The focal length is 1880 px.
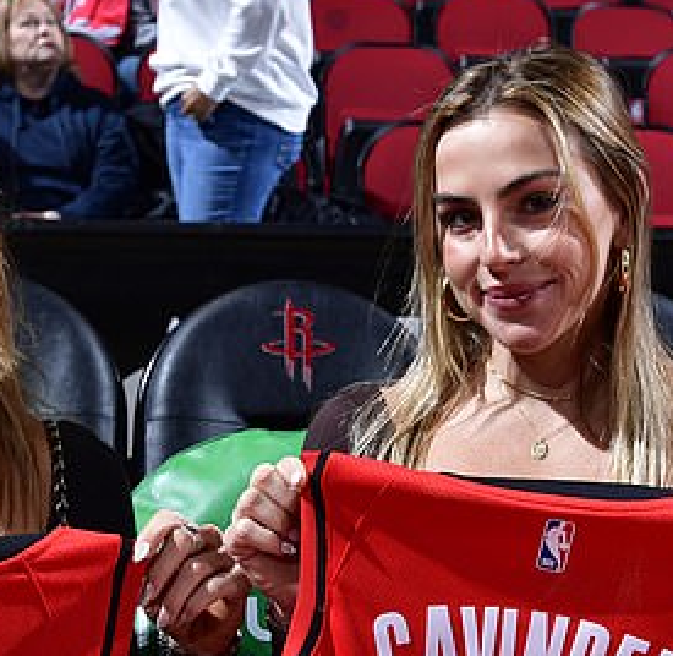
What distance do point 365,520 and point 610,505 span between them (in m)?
0.24

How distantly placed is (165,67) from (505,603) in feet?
10.1

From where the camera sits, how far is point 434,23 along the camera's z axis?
791 centimetres

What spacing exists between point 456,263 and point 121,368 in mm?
1821

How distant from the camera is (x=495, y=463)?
2.11 meters

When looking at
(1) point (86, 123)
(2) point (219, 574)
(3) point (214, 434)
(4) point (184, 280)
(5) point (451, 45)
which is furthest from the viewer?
(5) point (451, 45)

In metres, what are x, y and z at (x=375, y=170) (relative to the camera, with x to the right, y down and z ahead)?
(0.11, -0.44, 5.38)

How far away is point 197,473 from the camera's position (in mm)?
2455

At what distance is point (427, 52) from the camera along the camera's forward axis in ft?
22.5

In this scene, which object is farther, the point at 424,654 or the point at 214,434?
the point at 214,434

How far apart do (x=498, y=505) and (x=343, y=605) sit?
18cm

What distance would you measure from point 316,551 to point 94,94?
3595 millimetres

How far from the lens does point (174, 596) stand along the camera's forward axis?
71.9 inches

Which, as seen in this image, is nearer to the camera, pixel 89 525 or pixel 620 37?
pixel 89 525

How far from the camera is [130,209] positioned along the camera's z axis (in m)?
5.22

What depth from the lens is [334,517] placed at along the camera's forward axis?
1871 millimetres

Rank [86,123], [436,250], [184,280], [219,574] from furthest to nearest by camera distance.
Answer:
[86,123] → [184,280] → [436,250] → [219,574]

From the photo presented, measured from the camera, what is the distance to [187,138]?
189 inches

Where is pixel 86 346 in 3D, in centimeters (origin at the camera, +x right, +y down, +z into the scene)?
(-42, 3, 314)

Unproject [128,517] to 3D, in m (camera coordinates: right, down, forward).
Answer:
(-0.22, 0.20, 2.02)

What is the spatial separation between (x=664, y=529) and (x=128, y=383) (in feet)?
6.57

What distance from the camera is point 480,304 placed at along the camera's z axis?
2.13 metres
